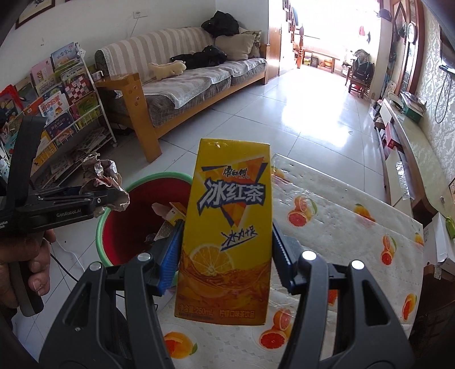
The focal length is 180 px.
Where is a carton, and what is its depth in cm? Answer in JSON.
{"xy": [227, 227], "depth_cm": 10.3}
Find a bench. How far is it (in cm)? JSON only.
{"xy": [355, 227], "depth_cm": 29.1}
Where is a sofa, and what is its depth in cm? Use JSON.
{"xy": [185, 85], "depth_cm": 105.3}
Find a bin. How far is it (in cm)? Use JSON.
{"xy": [142, 187], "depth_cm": 37.2}
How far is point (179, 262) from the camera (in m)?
0.094
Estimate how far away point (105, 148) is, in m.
1.266
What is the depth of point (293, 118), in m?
1.460
